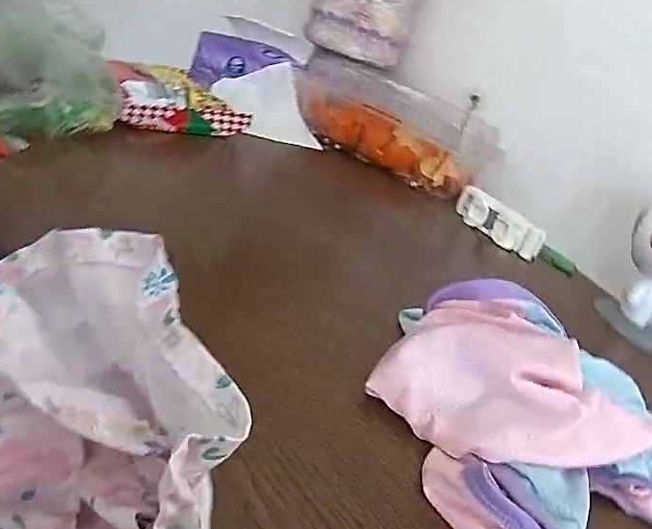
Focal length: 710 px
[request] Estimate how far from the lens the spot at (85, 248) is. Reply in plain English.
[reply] 17.3 centimetres from the camera.
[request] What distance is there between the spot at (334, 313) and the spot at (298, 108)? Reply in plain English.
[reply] Close to 45.2 centimetres.
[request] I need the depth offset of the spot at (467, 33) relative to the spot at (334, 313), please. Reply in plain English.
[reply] By about 45.9 centimetres.
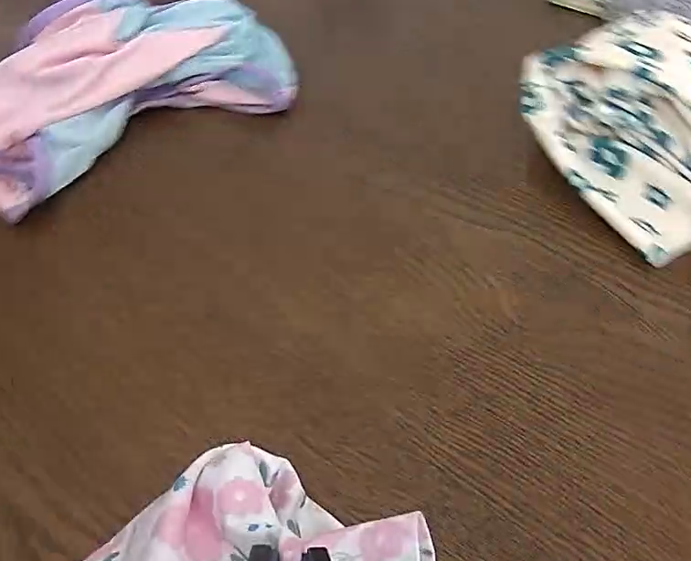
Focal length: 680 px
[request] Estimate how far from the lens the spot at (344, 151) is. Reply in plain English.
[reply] 36.4 centimetres from the camera.
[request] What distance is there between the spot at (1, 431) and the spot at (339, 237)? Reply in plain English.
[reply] Close to 17.2 centimetres.
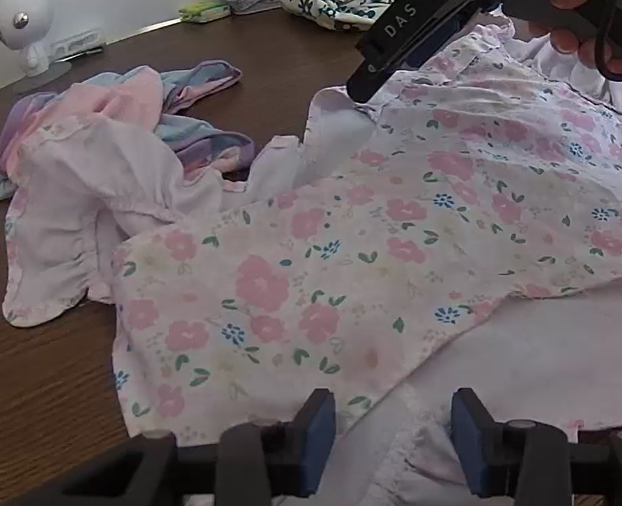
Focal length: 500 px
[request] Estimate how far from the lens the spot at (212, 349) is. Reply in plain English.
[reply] 18.6 centimetres from the camera.
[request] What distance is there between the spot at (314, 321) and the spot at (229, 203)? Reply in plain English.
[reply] Close to 9.0 centimetres.
